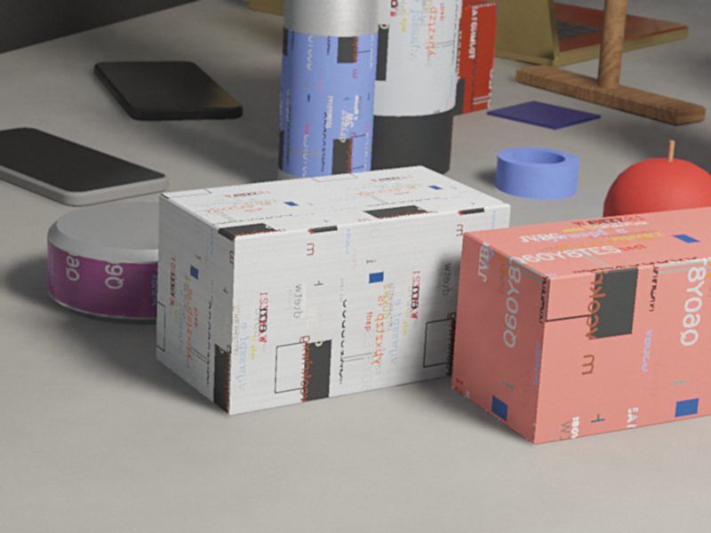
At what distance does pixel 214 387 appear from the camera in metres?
0.69

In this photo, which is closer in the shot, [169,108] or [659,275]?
[659,275]

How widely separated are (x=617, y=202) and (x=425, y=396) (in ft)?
0.68

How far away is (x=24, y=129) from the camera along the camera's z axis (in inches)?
42.51

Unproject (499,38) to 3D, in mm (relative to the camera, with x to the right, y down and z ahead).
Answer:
(116, -184, 1415)

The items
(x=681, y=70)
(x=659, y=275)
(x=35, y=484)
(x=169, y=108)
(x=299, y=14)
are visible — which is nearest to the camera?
(x=35, y=484)

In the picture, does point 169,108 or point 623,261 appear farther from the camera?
point 169,108

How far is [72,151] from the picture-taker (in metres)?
1.03

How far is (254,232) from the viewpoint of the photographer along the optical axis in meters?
0.67

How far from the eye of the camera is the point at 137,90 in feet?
3.95

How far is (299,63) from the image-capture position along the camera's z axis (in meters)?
0.96

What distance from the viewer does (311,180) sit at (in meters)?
0.75

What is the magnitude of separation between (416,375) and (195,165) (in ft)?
1.18

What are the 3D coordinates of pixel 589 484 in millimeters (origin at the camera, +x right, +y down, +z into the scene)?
(86, 80, 642)

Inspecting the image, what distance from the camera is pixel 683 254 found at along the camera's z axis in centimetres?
69.0

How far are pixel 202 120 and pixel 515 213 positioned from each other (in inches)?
10.62

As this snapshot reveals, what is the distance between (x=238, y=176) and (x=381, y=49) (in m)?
0.11
